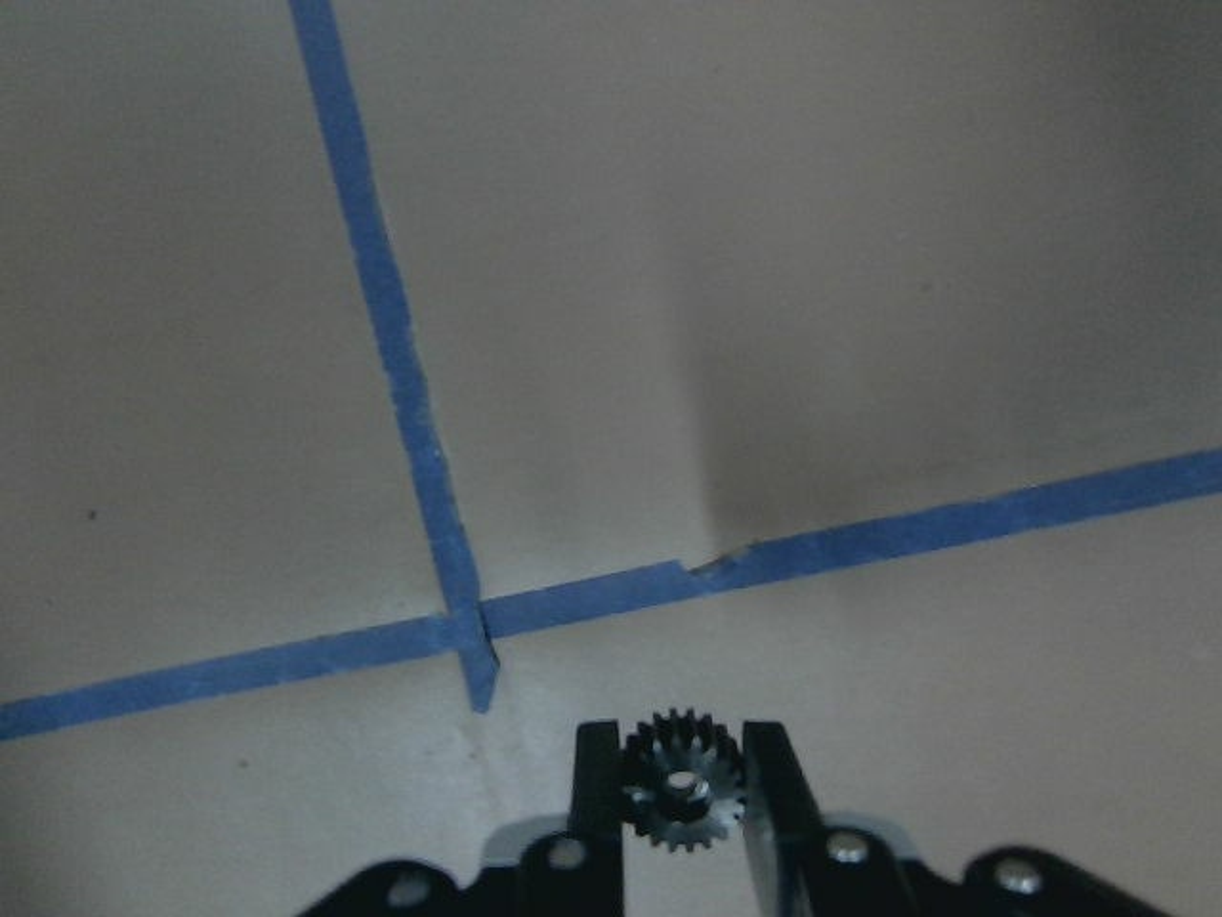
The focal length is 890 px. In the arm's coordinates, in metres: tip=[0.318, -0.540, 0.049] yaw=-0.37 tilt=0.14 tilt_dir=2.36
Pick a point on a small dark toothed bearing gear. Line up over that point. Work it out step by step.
Small dark toothed bearing gear: pixel (684, 797)
Where the gripper would land: (680, 778)
Offset right in the image ≈ 0.002 m
Offset up in the image ≈ 0.001 m
Image right, in the arm's axes = (cos(yaw), sin(yaw)) = (cos(-0.37), sin(-0.37)) = (0.932, -0.362)
Image up, in the arm's axes = (-sin(yaw), cos(yaw)) = (0.362, 0.932)
Move = offset right × image right + offset up × image up = 0.002 × (0.932, -0.362) + 0.001 × (0.362, 0.932) = (0.002, 0.000) m
Goal = tip + move = (0.318, -0.540) + (0.002, 0.000) = (0.320, -0.540) m
Length of the move = √(0.002² + 0.000²) = 0.002 m
Lined up already (within 0.02 m)? 0.002 < 0.02, so yes
